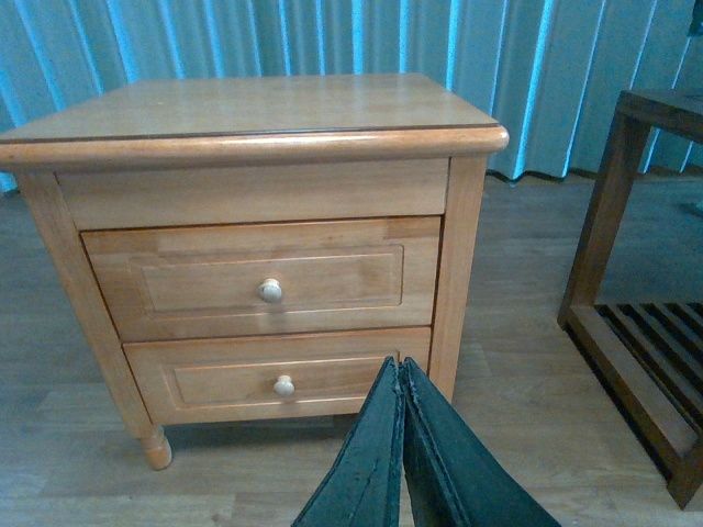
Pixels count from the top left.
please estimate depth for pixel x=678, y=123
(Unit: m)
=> Pixel x=678, y=123 sits about 0.584 metres away.
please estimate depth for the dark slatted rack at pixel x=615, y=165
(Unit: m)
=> The dark slatted rack at pixel x=615, y=165 sits about 0.737 metres away.
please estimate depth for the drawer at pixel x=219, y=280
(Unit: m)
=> The drawer at pixel x=219, y=280 sits about 0.478 metres away.
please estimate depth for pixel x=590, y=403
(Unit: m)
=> Pixel x=590, y=403 sits about 0.750 metres away.
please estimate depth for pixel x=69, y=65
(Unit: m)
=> Pixel x=69, y=65 sits about 1.364 metres away.
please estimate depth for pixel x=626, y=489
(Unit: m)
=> Pixel x=626, y=489 sits about 0.617 metres away.
